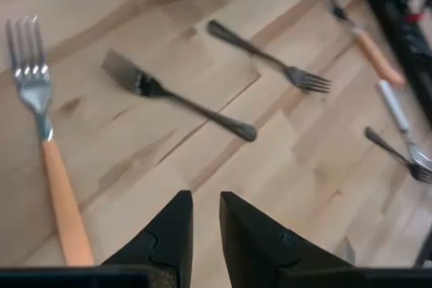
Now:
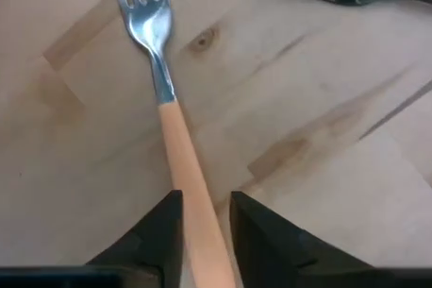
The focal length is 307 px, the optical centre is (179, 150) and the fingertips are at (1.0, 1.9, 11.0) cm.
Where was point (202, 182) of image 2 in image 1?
[70, 190]
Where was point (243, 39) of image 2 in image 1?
[94, 108]
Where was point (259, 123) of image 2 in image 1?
[104, 155]
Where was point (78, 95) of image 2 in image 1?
out of view
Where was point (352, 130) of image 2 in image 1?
[151, 161]
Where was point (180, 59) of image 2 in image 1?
[55, 116]
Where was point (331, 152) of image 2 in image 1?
[143, 172]
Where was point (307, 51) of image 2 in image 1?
[128, 118]
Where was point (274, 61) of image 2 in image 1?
[111, 121]
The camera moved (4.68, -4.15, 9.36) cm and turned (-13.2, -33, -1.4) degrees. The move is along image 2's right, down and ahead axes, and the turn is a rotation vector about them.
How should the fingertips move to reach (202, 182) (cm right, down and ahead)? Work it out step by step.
Same point in image 1: (70, 190)
Lens distortion: small
Without the rotation = (70, 190) rotated by (13.2, 33, 1.4) degrees = (253, 116)
Shift in y = 116 − 182 = -66 px
Pixels from centre = 116 − 150 = -34 px
Depth = (focal length × move down − pixels from centre × move ahead) ÷ shift = (307 × (-4.15) − (-34) × 9.36) ÷ (-66) = (-1274.05 − (-318.24)) ÷ (-66) = -955.81 ÷ (-66) = 14.5 cm
Right of the camera = (x − centre x) × depth ÷ focal length = (202 − 179) × 14.5 ÷ 307 = 1.1 cm
Down from the camera = (y − centre y) × depth ÷ focal length = (182 − 150) × 14.5 ÷ 307 = 1.5 cm
From the fingertips = (right, down, depth) − fingertips = (1.1, 1.5, 14.5) − (1.0, 1.9, 11.0) = (0.1, -0.4, 3.5) cm
Is that point where the fingertips would close? no
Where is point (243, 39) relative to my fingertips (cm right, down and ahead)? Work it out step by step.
Same point in image 1: (94, 108)
Lens distortion: small
Without the rotation = (94, 108) rotated by (13.2, 33, 1.4) degrees = (279, 29)
Shift in x = 279 − 243 = 36 px
Pixels from centre = 279 − 179 = 100 px
Depth = (focal length × move right − pixels from centre × move ahead) ÷ shift = (307 × 4.68 − 100 × 9.36) ÷ 36 = (1436.76 − 936) ÷ 36 = 500.76 ÷ 36 = 13.9 cm
Right of the camera = (x − centre x) × depth ÷ focal length = (243 − 179) × 13.9 ÷ 307 = 2.9 cm
Down from the camera = (y − centre y) × depth ÷ focal length = (39 − 150) × 13.9 ÷ 307 = -5.0 cm
From the fingertips = (right, down, depth) − fingertips = (2.9, -5.0, 13.9) − (1.0, 1.9, 11.0) = (1.9, -6.9, 2.9) cm
Is that point where the fingertips would close? no
